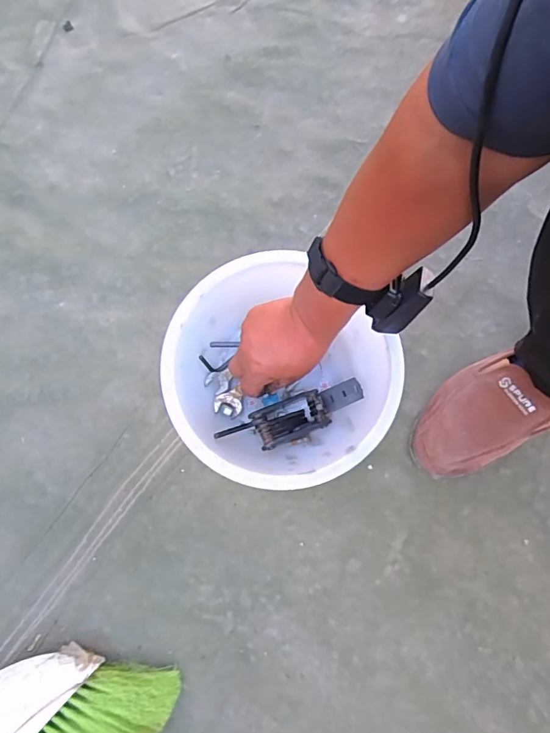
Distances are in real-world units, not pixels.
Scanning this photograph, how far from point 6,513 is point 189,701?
0.929ft

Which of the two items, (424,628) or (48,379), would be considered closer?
(424,628)

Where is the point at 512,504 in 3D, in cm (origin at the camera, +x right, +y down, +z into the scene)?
(26.7, 15.5, 51.4)

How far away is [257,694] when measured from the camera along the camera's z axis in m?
0.474

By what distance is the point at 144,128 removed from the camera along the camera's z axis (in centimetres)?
63.1

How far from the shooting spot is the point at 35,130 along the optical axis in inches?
24.92

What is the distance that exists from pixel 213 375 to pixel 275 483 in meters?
0.153

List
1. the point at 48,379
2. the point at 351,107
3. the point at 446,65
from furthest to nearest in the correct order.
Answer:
the point at 351,107
the point at 48,379
the point at 446,65

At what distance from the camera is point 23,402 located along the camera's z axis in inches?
21.42

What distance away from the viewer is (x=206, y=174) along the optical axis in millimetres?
613

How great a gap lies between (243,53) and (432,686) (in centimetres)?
82.7

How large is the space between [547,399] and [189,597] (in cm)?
42.7

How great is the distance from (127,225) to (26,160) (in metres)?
0.178

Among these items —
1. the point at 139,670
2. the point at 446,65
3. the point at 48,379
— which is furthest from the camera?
the point at 48,379

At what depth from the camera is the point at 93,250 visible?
1.949 ft

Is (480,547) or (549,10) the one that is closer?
(549,10)

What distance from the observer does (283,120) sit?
637 millimetres

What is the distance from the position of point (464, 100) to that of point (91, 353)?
0.475 meters

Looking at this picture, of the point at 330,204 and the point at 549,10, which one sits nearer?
the point at 549,10

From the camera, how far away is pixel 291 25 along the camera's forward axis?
662 millimetres

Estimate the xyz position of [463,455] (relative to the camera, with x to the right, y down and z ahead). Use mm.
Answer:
(202, 95, 490)

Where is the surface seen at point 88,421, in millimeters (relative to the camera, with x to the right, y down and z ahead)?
(-218, 65, 536)

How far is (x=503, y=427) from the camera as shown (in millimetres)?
478
